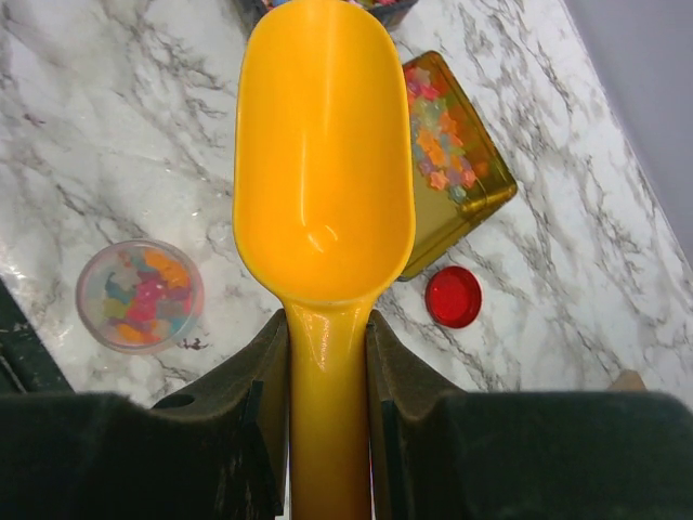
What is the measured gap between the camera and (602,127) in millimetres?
572

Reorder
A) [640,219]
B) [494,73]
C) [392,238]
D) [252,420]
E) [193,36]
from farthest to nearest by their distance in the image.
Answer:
[640,219] → [494,73] → [193,36] → [392,238] → [252,420]

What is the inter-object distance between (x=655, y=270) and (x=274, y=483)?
66.0 cm

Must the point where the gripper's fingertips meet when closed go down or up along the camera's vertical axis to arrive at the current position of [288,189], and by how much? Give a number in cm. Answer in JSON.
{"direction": "up", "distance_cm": 4.5}

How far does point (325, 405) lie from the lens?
4.54 inches

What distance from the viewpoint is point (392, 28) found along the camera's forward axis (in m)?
0.46

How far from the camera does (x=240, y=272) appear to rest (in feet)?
1.25

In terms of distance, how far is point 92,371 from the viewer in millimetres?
331

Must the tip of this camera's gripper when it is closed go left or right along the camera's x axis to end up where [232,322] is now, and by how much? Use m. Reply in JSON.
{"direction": "left", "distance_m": 0.097}

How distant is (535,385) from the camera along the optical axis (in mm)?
486

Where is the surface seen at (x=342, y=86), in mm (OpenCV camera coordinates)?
(-3, -65, 156)

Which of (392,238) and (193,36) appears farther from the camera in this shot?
(193,36)

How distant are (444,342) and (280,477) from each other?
14.36 inches

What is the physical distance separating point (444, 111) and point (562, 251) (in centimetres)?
23.0

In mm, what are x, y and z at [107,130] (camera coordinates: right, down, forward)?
(-203, -111, 352)

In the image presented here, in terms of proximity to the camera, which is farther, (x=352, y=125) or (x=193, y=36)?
(x=193, y=36)

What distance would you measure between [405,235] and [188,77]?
1.103 feet

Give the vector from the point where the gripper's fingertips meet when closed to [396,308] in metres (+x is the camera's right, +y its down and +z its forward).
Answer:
(0.053, 0.026, 0.282)

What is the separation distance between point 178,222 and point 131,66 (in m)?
0.14

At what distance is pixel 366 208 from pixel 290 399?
0.07m

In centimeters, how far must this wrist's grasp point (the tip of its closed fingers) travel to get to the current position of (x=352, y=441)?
4.5

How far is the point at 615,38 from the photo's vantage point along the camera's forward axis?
1.815 ft

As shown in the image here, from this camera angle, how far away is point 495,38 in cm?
51.9

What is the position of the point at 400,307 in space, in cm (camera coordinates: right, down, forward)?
(5.1, 4.5, 43.3)

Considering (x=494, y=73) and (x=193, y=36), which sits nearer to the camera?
(x=193, y=36)

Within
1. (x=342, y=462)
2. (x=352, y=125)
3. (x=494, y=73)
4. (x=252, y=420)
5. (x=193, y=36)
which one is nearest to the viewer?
(x=252, y=420)

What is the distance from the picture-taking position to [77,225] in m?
0.34
